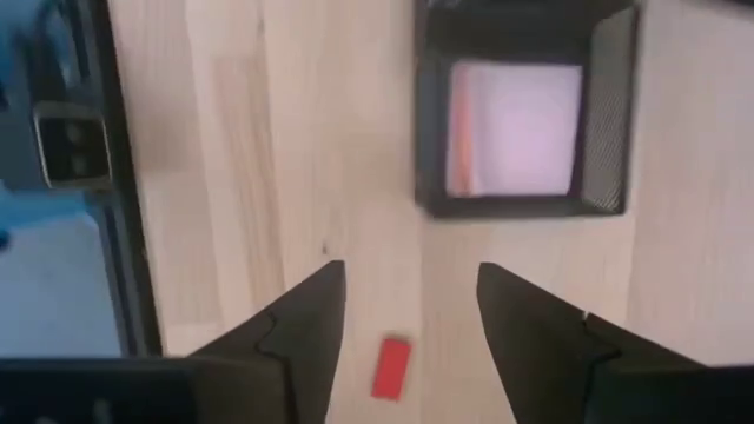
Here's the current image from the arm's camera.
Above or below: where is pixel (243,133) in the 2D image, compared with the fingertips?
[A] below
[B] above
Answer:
[B] above
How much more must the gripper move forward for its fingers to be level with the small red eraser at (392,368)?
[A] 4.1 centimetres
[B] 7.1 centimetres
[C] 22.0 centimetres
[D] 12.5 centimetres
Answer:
[D] 12.5 centimetres
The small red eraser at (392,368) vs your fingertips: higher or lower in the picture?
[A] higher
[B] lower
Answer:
[B] lower
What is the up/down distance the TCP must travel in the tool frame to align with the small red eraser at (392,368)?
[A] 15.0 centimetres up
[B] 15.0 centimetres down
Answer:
[B] 15.0 centimetres down
